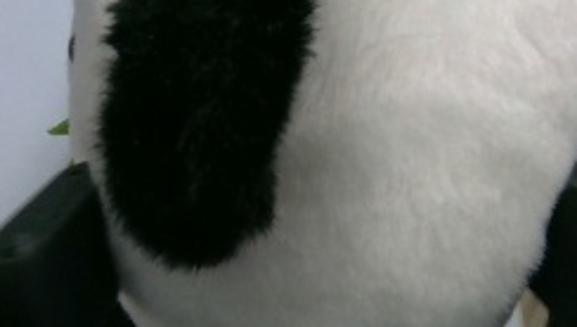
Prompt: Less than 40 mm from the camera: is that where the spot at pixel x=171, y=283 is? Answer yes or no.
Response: no

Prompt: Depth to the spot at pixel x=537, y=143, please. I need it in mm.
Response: 67 mm.

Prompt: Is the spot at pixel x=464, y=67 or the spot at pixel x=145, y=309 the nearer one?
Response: Looks like the spot at pixel x=464, y=67.

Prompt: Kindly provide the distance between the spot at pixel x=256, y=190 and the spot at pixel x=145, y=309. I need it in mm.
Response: It comes to 35 mm.

